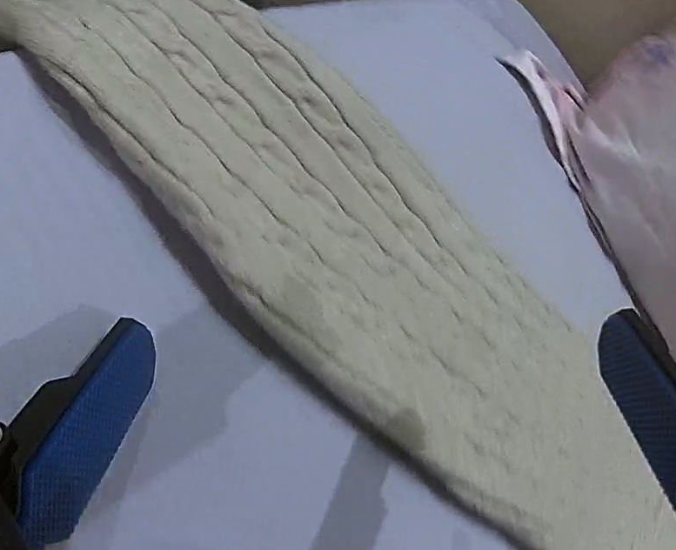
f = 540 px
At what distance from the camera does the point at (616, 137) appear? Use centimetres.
31.8

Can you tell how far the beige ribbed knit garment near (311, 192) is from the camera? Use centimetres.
15.5

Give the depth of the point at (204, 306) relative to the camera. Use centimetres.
13.4

